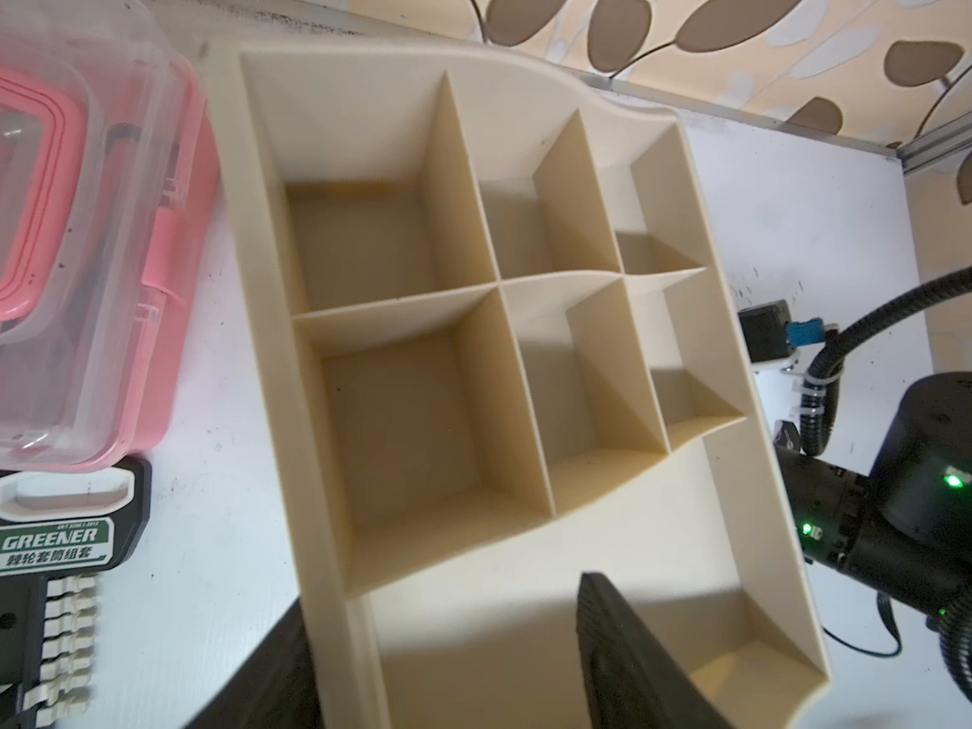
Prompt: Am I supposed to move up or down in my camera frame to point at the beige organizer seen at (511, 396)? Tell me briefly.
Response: Up, in the image.

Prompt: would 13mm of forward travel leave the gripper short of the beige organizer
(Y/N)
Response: Y

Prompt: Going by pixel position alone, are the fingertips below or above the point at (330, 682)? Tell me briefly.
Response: The fingertips appear above the point at (330, 682) in the photo.

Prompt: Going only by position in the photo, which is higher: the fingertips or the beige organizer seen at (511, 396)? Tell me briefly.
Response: The beige organizer seen at (511, 396) is higher in the photo.

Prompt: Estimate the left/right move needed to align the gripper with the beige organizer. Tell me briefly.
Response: 13mm to the right or so.

